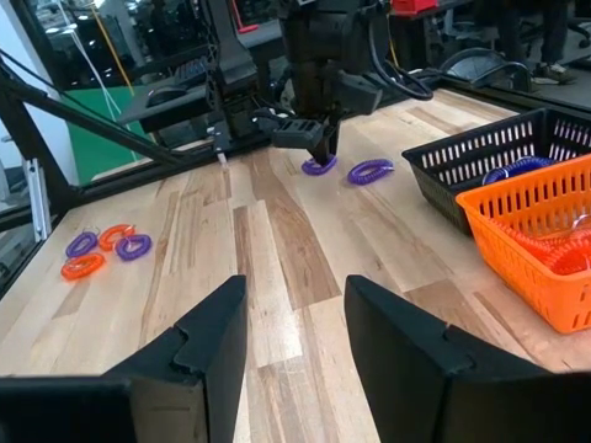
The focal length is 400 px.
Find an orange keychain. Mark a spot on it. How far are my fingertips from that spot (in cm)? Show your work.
Where the fingertips would meet: at (303, 291), depth ~ 10.9 cm
Orange keychain: at (122, 229), depth ~ 56.6 cm
Ahead = object depth - fingertip depth = 56.6 - 10.9 = 45.7 cm
Right of the fingertips ~ -21.1 cm
Down from the fingertips ~ -1.0 cm
Straight-line distance = sqrt(ahead**2 + right**2 + down**2) = sqrt(45.7**2 + (-21.1)**2 + (-1.0)**2) = 50.3 cm
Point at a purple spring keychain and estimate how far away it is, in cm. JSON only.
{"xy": [373, 170], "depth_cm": 50.6}
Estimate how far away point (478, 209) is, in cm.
30.4
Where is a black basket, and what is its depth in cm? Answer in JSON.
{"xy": [557, 135], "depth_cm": 38.6}
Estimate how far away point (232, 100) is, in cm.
69.0
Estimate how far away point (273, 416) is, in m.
0.253
